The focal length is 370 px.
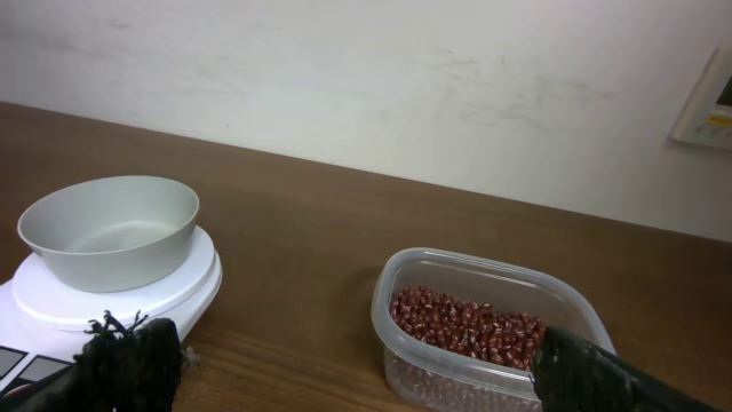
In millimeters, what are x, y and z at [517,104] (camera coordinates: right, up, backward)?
(227, 147, -542)

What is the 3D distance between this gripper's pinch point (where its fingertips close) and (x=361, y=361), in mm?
223

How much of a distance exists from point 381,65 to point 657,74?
371 mm

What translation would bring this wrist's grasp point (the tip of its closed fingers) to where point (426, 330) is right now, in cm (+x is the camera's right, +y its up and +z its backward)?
(4.5, -5.4, -17.1)

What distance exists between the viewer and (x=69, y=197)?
307mm

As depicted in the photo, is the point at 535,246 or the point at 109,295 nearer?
the point at 109,295

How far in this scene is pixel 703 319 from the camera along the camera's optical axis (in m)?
0.40

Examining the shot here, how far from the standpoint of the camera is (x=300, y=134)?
636 millimetres

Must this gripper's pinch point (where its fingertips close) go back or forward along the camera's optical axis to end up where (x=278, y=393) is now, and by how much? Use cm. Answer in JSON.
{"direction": "forward", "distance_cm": 17.1}

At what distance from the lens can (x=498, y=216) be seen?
552 millimetres

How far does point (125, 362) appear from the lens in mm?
73

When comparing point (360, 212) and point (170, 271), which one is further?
point (360, 212)

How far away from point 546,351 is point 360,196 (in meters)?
0.47

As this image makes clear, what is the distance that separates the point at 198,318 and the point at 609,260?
0.49m

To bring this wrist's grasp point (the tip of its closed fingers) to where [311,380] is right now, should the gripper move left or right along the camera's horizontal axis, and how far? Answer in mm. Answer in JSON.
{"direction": "left", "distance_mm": 38}

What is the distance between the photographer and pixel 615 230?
55.7 centimetres

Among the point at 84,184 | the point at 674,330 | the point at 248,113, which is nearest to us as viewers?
the point at 84,184

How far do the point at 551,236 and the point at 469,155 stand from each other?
0.17 metres

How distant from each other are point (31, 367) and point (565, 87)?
24.89 inches

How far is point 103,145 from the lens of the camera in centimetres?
60.2

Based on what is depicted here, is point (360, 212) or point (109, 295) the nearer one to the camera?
point (109, 295)

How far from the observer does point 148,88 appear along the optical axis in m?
0.65

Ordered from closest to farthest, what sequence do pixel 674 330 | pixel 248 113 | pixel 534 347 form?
pixel 534 347
pixel 674 330
pixel 248 113

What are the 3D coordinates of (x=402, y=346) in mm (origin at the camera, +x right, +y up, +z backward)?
(24, -87, -230)

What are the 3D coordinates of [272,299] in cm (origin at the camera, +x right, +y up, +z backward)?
(-8.4, -8.8, -34.7)

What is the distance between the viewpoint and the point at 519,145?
1.864ft

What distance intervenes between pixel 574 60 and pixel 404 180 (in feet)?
0.97
